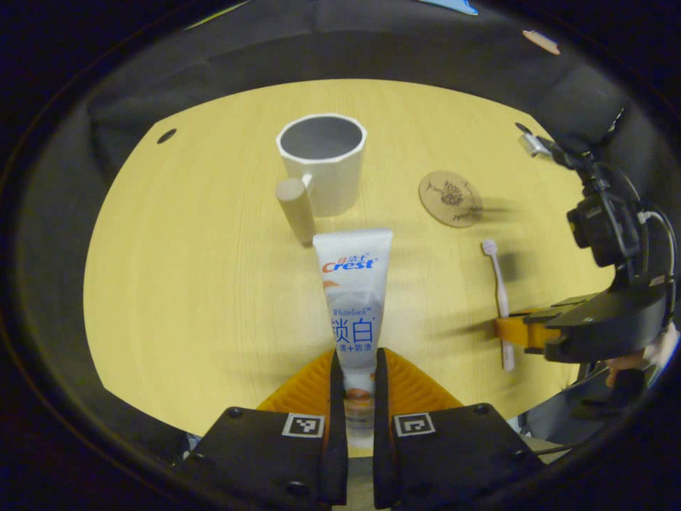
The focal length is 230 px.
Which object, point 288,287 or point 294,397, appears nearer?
point 294,397

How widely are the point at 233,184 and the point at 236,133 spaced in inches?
6.40

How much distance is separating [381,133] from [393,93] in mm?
202

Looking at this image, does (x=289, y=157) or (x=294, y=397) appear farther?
(x=289, y=157)

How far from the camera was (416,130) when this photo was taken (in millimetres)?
330

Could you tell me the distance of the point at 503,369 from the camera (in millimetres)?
204

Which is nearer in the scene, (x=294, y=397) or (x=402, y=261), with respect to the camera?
(x=294, y=397)

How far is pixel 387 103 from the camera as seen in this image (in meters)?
0.362

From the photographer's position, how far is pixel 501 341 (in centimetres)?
21.7

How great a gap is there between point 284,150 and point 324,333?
0.214 meters

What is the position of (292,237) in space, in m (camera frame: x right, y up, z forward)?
(-0.058, 0.025, 0.269)

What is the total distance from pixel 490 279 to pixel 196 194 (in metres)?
0.463

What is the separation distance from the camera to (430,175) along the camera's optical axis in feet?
0.961

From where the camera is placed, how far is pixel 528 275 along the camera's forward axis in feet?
0.804

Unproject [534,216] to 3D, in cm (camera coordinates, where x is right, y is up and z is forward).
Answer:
(33.2, 7.8, 27.6)

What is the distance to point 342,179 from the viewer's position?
21.0cm

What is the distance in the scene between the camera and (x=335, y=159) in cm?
18.1
